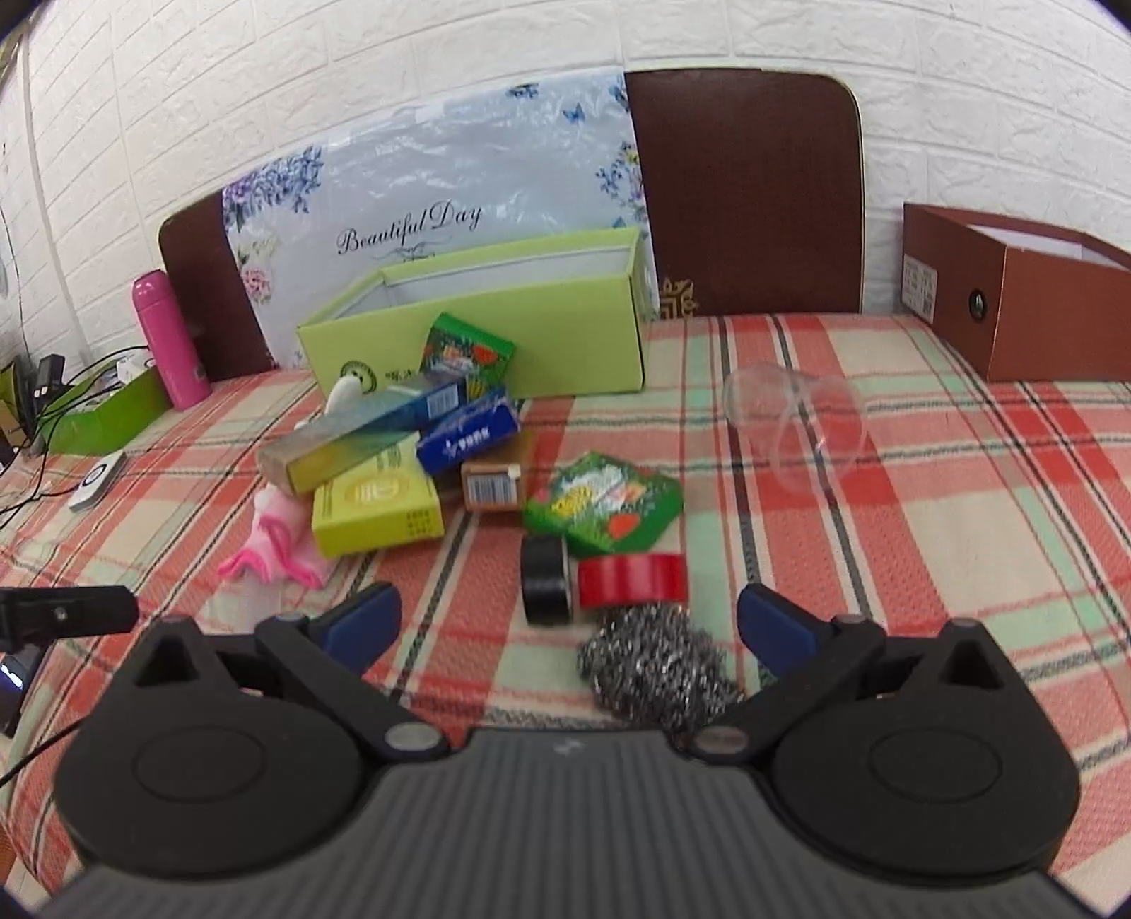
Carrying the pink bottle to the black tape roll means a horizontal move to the right in the frame.
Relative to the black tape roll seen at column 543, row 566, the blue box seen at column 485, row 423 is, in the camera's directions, 0.03 m left, 0.06 m up and 0.04 m forward.
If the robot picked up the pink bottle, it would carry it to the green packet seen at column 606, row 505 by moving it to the right in the frame.
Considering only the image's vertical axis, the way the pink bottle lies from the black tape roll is up.
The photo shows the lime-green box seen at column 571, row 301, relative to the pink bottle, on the right.
